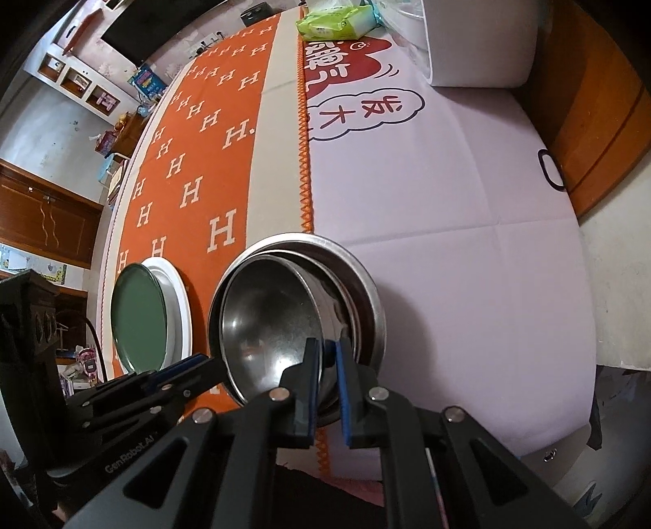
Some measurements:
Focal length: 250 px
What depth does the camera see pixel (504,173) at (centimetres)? About 19.4 cm from the camera.
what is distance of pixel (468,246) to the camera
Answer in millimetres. That's 193 mm.
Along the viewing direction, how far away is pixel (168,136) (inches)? Roughly 17.4 in from the viewpoint.
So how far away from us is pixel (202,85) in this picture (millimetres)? Looks like 469 mm.
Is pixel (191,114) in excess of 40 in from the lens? no
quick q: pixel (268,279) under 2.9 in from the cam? no
